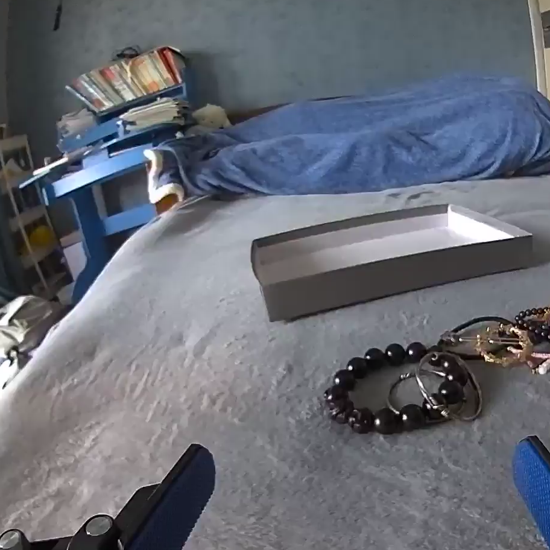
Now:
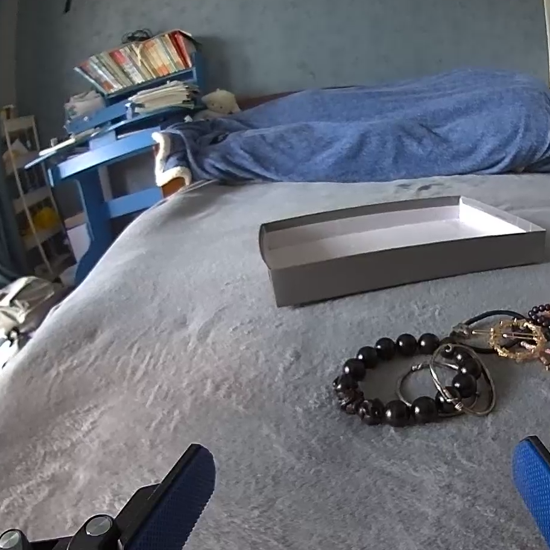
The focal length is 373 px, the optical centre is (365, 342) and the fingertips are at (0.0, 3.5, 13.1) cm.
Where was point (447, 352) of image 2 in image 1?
[433, 360]
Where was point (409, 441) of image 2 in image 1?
[398, 447]
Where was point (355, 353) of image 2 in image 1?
[345, 364]
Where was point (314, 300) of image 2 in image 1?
[305, 314]
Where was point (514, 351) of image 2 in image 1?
[501, 357]
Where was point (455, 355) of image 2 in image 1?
[442, 363]
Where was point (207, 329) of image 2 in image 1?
[203, 345]
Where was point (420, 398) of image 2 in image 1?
[407, 406]
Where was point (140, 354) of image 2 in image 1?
[139, 371]
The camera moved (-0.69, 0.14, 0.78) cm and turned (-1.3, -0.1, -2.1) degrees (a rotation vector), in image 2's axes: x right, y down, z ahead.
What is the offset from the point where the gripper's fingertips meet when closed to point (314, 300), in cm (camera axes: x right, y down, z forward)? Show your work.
Match in image 1: (305, 314)
Lens distortion: small
With the camera's turn undone = (305, 314) rotated by (1.3, 0.1, 2.1) degrees = (307, 303)
Disparity in x = 307 - 314 = -7 px, too small to triangulate
Depth by eye ≈ 32.8 cm
Right of the camera = (x - centre x) × depth / focal length = (314 - 365) × 32.8 / 373 = -4.5 cm
Down from the camera = (y - centre y) × depth / focal length = (300 - 342) × 32.8 / 373 = -3.7 cm
Offset = (right, down, depth) - fingertips = (-4.5, -3.7, 32.8) - (0.0, 3.5, 13.1) = (-4.5, -7.2, 19.7) cm
Is that point where the fingertips would close? no
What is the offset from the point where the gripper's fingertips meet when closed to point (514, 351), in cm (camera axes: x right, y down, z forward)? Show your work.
Match in image 1: (501, 357)
Lens distortion: too large to triangulate
Depth by eye ≈ 24.3 cm
Right of the camera ≈ 10.3 cm
Down from the camera ≈ 0.6 cm
Offset = (right, down, depth) - fingertips = (10.3, 0.6, 24.3) - (0.0, 3.5, 13.1) = (10.3, -2.9, 11.2) cm
Is that point where the fingertips would close? no
